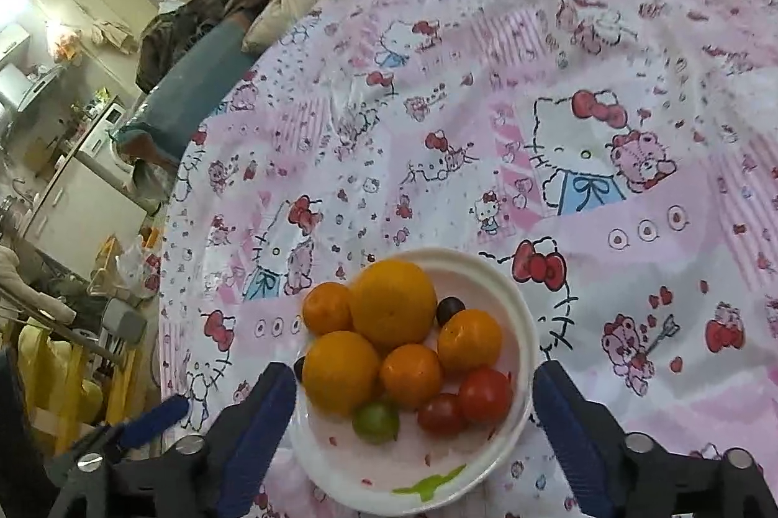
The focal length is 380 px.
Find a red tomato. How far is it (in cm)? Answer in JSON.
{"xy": [485, 391], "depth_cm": 20.8}
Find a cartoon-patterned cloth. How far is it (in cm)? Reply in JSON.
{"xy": [669, 130], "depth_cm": 23.2}
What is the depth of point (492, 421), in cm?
20.9
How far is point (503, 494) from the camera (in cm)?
19.4
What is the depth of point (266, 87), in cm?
54.5
